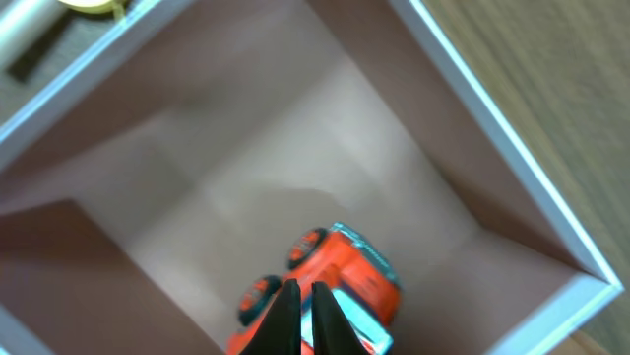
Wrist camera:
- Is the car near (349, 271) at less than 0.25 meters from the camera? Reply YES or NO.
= YES.
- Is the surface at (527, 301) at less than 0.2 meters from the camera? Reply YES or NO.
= YES.
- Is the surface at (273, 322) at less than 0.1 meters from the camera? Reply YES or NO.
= YES.
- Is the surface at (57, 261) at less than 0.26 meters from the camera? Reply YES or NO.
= YES.
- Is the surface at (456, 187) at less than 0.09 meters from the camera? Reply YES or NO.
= NO.
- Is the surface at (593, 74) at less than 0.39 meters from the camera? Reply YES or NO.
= YES.
